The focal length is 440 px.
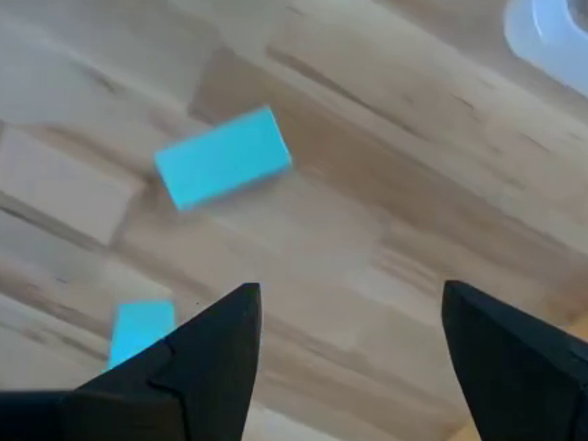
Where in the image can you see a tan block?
(57, 183)

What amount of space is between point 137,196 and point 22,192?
0.060m

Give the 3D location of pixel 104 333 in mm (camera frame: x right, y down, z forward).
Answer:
(-106, 64, 251)

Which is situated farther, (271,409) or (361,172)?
(271,409)

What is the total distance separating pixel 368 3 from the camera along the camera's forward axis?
21.5 centimetres

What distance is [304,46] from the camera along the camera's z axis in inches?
8.63

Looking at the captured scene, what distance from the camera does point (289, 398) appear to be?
0.846ft

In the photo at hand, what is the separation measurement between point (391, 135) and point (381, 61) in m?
0.037

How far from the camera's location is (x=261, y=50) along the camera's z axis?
0.220m

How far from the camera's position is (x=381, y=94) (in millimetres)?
223

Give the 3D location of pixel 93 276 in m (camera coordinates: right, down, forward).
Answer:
(-0.109, 0.031, 0.244)

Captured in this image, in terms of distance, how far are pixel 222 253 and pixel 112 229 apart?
60 mm

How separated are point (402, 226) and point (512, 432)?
0.168 m

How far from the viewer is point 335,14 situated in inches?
8.50

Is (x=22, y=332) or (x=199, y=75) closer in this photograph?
(x=199, y=75)

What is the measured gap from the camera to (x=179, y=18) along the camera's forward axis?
21.8 centimetres

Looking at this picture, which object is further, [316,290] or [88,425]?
[316,290]

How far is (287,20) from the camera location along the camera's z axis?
217mm
